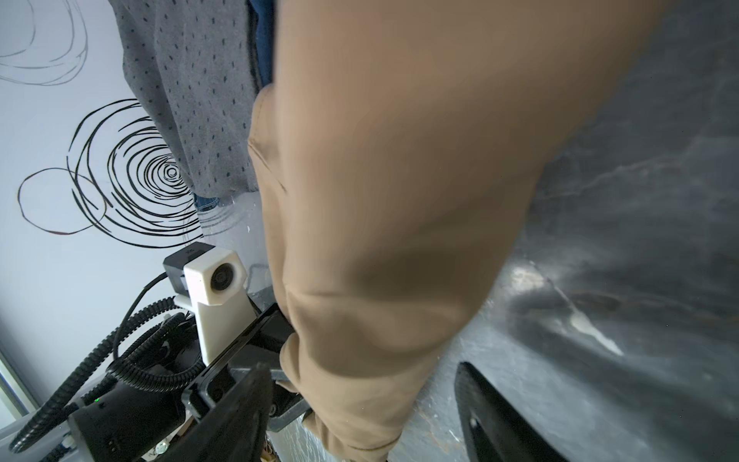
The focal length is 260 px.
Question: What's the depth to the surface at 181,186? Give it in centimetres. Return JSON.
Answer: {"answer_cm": 64.7}

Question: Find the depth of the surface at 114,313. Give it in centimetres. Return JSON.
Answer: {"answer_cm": 61.7}

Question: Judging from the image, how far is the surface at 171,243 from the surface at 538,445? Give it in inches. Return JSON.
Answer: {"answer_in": 31.6}

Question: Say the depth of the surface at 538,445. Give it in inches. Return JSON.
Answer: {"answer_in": 2.4}

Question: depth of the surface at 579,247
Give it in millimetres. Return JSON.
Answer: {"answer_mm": 77}

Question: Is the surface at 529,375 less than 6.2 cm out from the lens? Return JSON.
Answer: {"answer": false}

